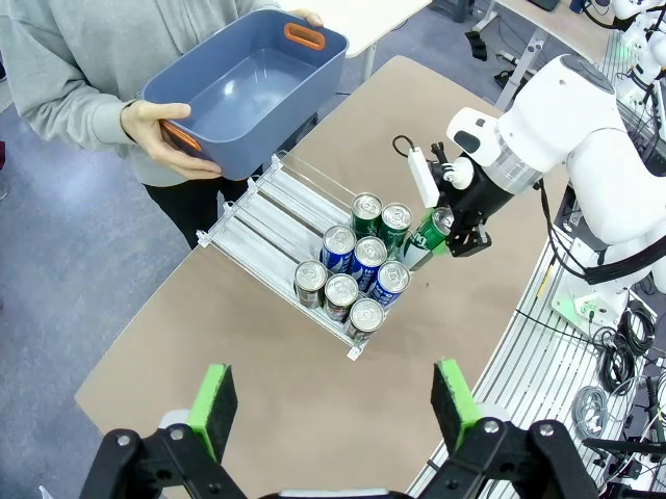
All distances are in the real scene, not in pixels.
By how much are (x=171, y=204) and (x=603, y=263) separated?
109.4cm

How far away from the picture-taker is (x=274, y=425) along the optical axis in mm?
597

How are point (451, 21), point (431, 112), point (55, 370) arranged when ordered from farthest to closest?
1. point (451, 21)
2. point (55, 370)
3. point (431, 112)

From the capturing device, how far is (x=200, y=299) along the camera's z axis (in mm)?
672

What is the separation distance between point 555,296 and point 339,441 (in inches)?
25.88

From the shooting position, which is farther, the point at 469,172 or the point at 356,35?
the point at 356,35

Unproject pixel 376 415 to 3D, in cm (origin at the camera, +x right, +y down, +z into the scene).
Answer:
(7.3, 28.9, 61.7)

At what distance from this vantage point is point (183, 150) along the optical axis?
48.1cm

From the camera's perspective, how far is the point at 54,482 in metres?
1.129

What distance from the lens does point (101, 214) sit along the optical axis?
1.679 metres

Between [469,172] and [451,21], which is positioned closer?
[469,172]

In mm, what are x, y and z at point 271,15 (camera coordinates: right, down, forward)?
(-110, -408, 550)

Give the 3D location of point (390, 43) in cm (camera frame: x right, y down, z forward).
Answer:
(39.5, -147.3, 234.3)

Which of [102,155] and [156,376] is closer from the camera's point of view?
[156,376]

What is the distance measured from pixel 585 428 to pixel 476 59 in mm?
2521

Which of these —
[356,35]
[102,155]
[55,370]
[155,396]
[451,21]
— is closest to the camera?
[155,396]

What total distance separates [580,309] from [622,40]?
200.9 centimetres

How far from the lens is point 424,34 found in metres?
2.433

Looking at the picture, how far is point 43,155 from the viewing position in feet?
5.913

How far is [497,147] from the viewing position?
0.386 metres

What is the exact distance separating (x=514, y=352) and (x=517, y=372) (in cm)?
4.9

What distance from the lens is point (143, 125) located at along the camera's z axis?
0.427 meters

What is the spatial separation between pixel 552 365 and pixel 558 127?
0.703m
